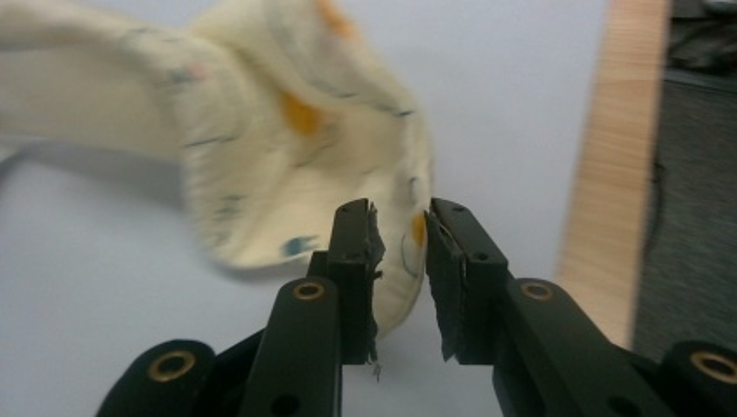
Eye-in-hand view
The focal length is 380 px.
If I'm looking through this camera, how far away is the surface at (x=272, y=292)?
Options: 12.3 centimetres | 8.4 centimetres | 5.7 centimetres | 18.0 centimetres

18.0 centimetres

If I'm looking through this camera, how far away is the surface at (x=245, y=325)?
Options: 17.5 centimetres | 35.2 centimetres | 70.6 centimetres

17.5 centimetres

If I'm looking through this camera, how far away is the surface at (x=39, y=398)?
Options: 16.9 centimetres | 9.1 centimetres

16.9 centimetres

